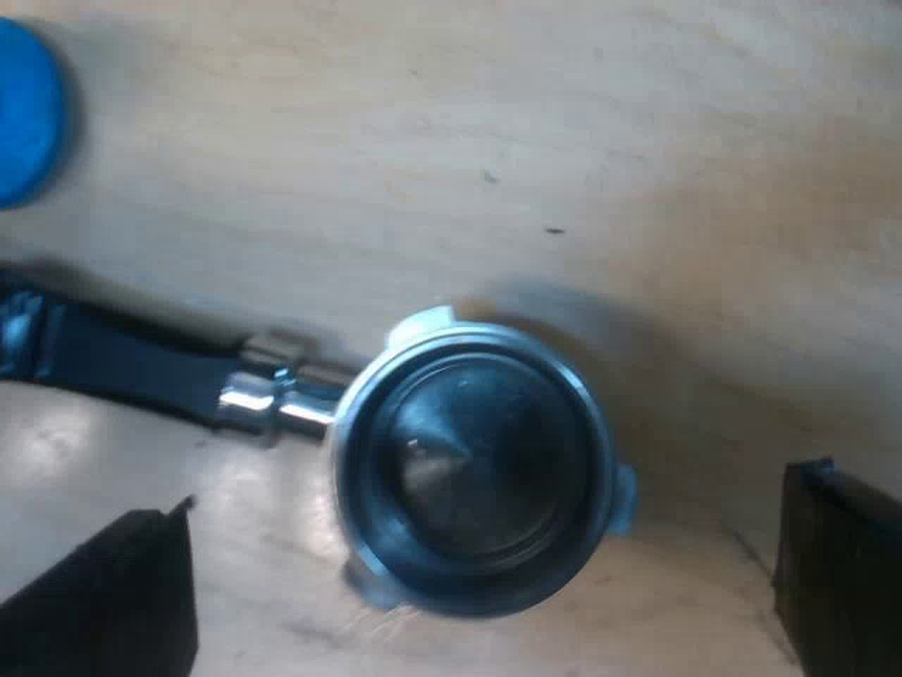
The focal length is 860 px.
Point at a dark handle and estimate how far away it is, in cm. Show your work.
Pixel: (66, 344)
Edges: (92, 393), (120, 315)
Size in pixels = √((120 - 92)² + (393 - 315)²) = 83 px
Physical size ≈ 2.0 cm
Depth = focal length · physical size / size in pixels = 860 · 2.0 / 83 = 20.7 cm
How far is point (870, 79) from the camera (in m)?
0.198
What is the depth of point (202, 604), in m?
0.222
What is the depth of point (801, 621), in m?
0.106
